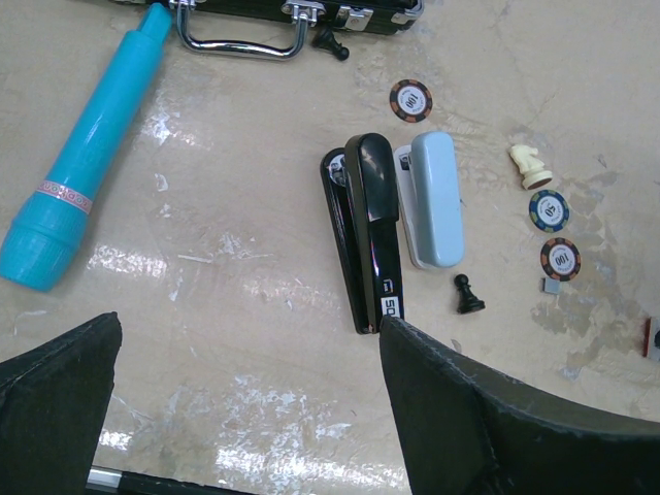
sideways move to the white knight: 23.8 centimetres to the right
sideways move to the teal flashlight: 12.1 centimetres to the left
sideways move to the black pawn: 17.0 centimetres to the right
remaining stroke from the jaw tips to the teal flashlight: 17.2 centimetres
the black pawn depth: 36.5 centimetres
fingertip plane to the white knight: 23.5 centimetres
